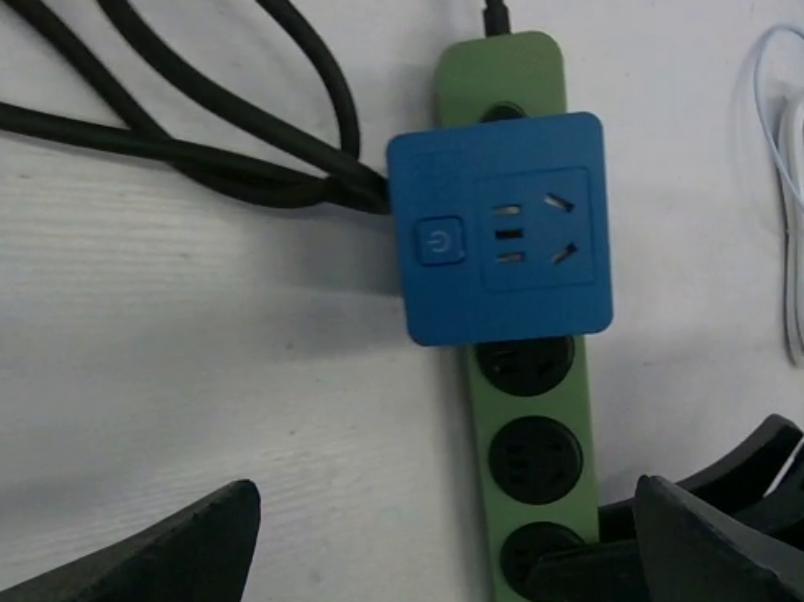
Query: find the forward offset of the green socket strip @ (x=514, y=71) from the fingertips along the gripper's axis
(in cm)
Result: 13.9
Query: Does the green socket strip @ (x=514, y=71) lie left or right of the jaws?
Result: right
